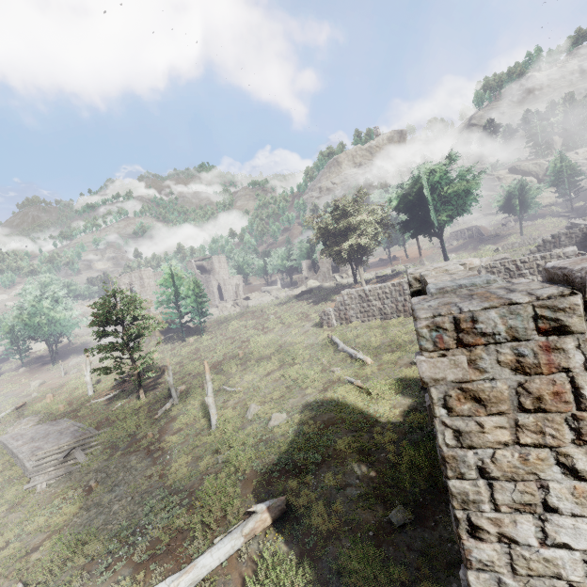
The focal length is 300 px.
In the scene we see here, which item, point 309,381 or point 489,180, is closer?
point 309,381

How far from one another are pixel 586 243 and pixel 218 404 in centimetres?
3022

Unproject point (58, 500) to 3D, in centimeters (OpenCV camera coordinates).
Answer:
(-1143, 1013, 1467)

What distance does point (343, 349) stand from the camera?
20573 millimetres

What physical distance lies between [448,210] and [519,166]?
210 ft

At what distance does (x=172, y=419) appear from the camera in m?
19.6

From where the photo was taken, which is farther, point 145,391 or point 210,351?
point 210,351

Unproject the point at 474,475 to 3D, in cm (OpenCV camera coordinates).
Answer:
(176, 177, 289)

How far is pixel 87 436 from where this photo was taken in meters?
20.7

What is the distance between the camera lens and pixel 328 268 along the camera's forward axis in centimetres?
5781

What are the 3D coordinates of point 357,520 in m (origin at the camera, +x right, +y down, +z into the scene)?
(1.75, 6.17, 8.11)

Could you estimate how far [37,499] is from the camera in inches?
605

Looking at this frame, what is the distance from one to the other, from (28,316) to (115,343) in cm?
3731

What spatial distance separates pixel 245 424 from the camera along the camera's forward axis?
15.5 metres

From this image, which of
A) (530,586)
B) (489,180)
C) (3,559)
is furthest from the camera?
(489,180)

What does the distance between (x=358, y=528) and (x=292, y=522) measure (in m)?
1.95

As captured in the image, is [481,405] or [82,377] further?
[82,377]

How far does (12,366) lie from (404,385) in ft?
258

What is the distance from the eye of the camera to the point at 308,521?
8.33 metres

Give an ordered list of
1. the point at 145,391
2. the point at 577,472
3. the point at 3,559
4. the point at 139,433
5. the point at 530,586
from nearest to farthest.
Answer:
the point at 577,472 < the point at 530,586 < the point at 3,559 < the point at 139,433 < the point at 145,391

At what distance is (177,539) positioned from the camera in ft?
29.3

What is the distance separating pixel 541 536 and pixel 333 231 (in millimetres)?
30826

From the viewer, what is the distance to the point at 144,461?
15.5 meters
